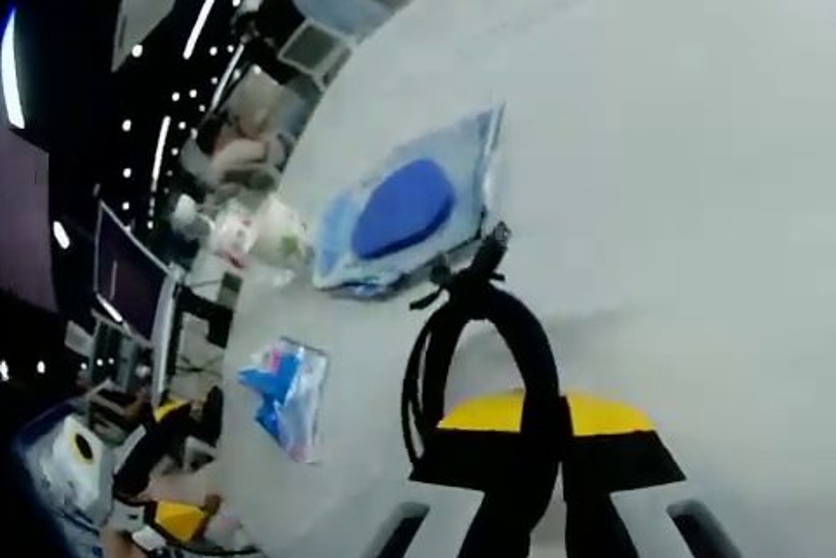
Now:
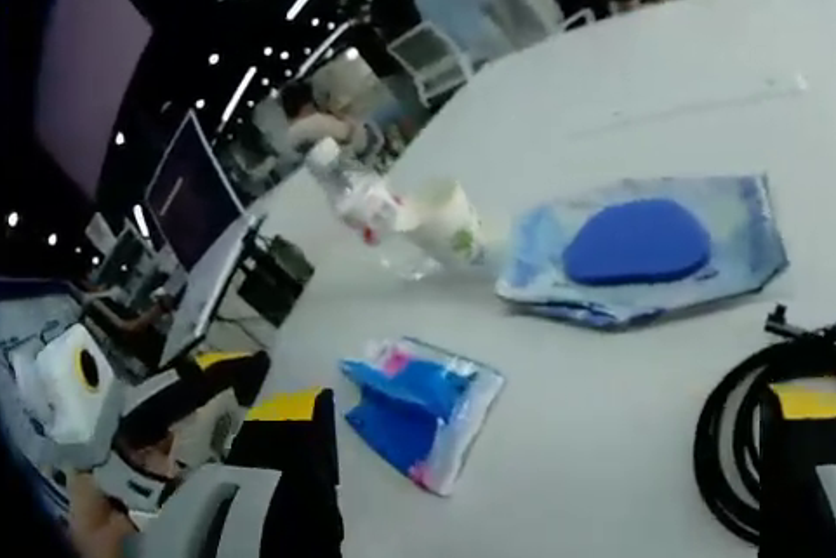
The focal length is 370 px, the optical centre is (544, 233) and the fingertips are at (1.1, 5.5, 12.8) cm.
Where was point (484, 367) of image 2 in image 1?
[315, 352]
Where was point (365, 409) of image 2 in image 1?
[265, 408]
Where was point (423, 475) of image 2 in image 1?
[291, 451]
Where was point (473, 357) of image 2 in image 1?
[312, 344]
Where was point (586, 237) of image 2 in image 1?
[367, 214]
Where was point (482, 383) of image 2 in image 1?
[309, 366]
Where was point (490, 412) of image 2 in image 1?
[322, 388]
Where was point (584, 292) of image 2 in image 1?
[366, 268]
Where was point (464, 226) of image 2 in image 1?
[286, 234]
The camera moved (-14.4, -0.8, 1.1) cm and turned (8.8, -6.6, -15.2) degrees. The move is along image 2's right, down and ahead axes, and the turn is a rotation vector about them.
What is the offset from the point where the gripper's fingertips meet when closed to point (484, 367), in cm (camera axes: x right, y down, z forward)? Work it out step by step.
Match in image 1: (315, 352)
Lens distortion: too large to triangulate
Depth ≈ 25.2 cm
Right of the camera ≈ -4.3 cm
Down from the camera ≈ 9.7 cm
From the fingertips = (right, down, depth) - fingertips = (-4.3, 9.7, 25.2) - (1.1, 5.5, 12.8) = (-5.4, 4.2, 12.4) cm
Between the fingers? no
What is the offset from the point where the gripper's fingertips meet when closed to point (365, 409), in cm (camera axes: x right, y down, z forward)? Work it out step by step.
Match in image 1: (265, 408)
Lens distortion: too large to triangulate
Depth ≈ 25.8 cm
Right of the camera ≈ -14.9 cm
Down from the camera ≈ 14.8 cm
From the fingertips = (right, down, depth) - fingertips = (-14.9, 14.8, 25.8) - (1.1, 5.5, 12.8) = (-16.0, 9.3, 13.0) cm
Between the fingers? no
